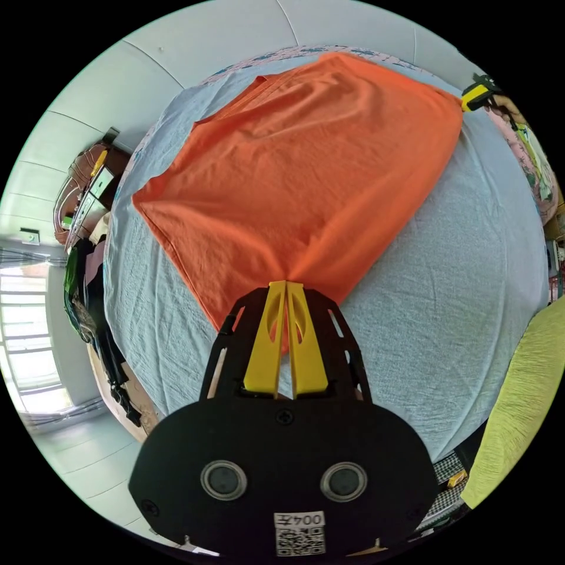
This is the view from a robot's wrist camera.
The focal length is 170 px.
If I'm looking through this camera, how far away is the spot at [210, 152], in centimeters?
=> approximately 26.1 cm
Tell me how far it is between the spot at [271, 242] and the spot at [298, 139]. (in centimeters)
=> approximately 19.3 cm
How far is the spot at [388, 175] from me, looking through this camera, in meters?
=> approximately 0.184 m
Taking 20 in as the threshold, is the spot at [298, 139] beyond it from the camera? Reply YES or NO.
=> NO
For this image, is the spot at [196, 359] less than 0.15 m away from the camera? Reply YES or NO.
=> NO
